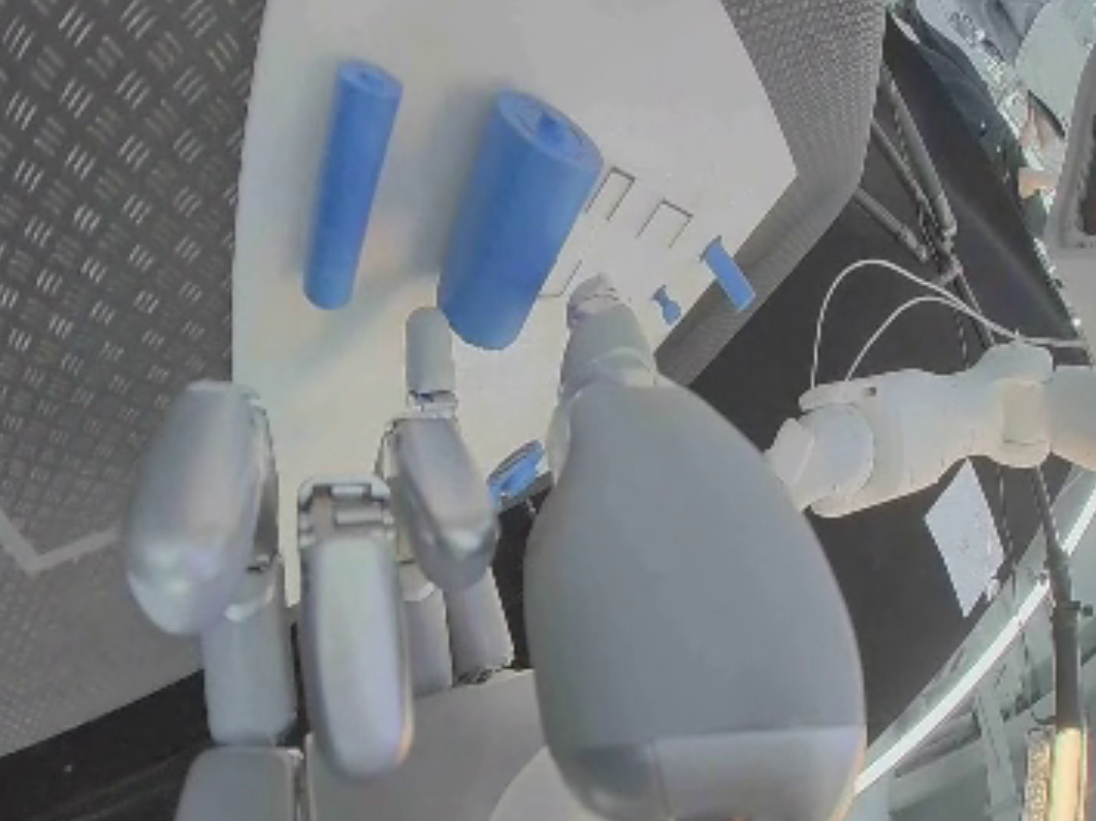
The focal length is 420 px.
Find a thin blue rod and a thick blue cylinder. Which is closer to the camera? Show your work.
Thin blue rod: pixel (351, 184), depth ≈ 7.9 cm
Thick blue cylinder: pixel (524, 218), depth ≈ 10.5 cm
Compare the depths: 7.9 < 10.5
Answer: thin blue rod
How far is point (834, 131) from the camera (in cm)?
27.6
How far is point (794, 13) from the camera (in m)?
0.14
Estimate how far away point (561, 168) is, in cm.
9.7
